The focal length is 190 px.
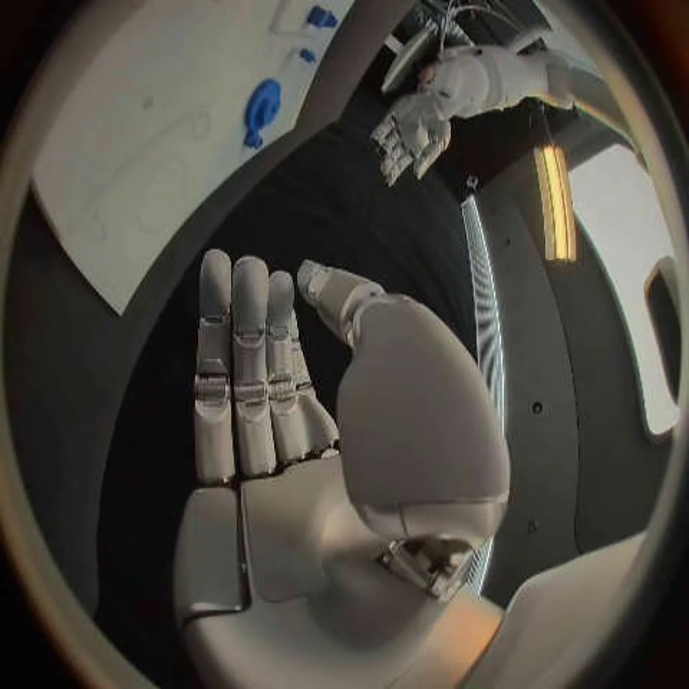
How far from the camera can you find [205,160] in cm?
14.3

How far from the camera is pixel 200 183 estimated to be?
0.157 m

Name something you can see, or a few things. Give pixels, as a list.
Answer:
- board (129, 160)
